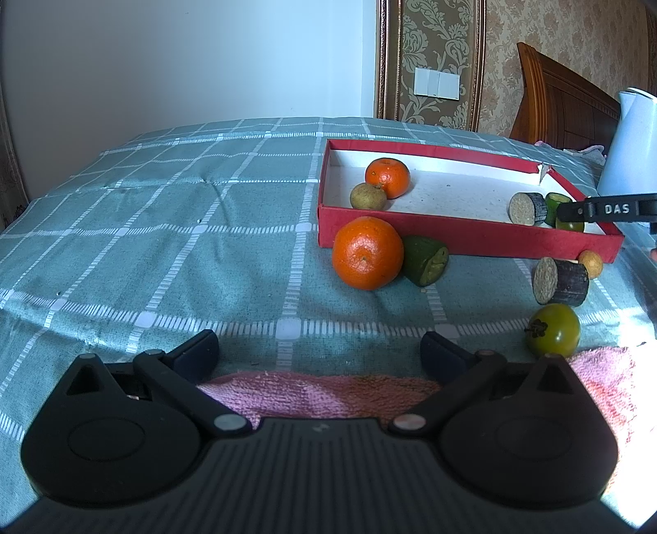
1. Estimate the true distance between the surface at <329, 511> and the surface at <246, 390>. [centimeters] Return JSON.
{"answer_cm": 8.3}
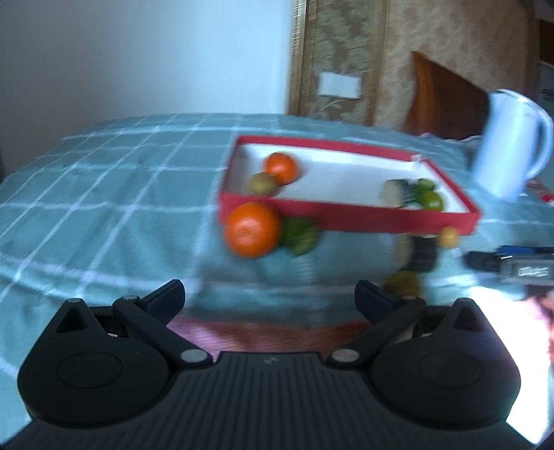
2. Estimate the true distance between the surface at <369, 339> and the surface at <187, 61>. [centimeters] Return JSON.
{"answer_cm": 94.3}
